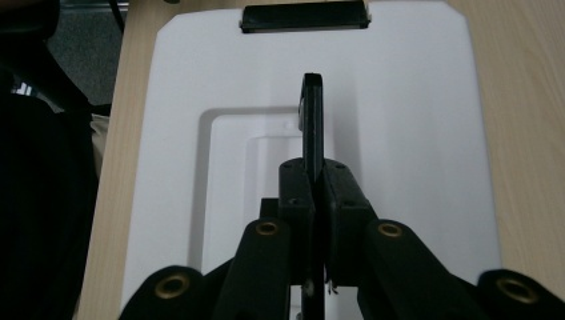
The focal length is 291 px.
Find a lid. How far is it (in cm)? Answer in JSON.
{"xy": [415, 134], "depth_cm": 13.3}
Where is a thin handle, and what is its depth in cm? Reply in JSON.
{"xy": [313, 120], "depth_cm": 9.6}
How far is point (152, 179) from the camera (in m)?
0.15
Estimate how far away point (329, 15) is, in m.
0.15
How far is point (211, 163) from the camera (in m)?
0.15
